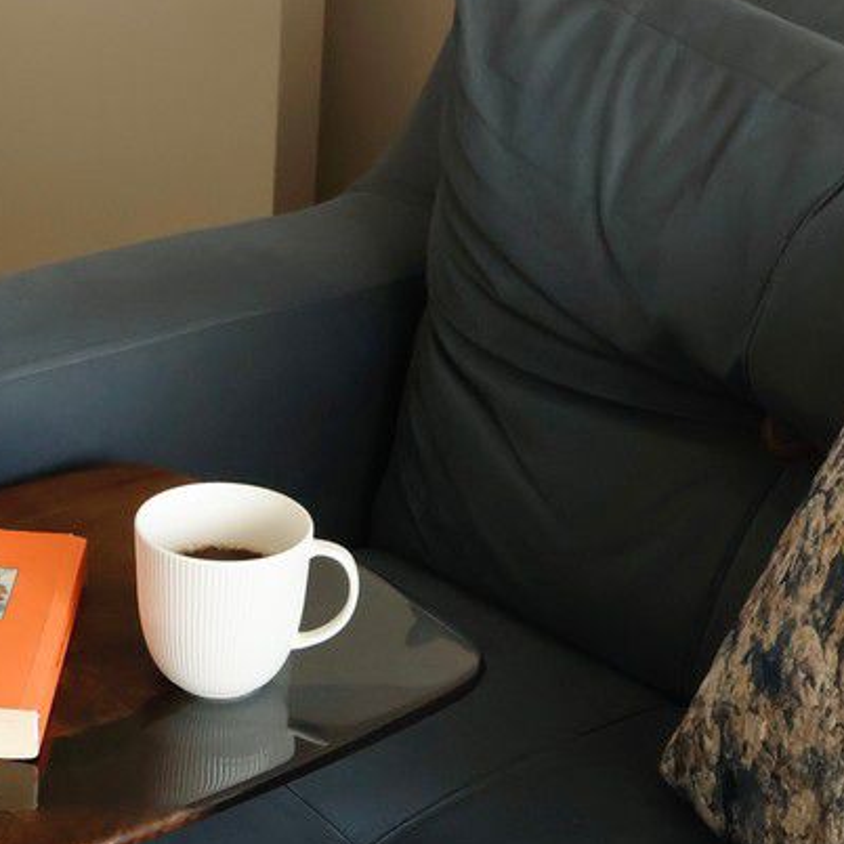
the white ceramic mug at pixel x=234, y=593 breadth: 0.10 meters
the white ceramic mug at pixel x=234, y=593 distance from lens: 1.69 meters
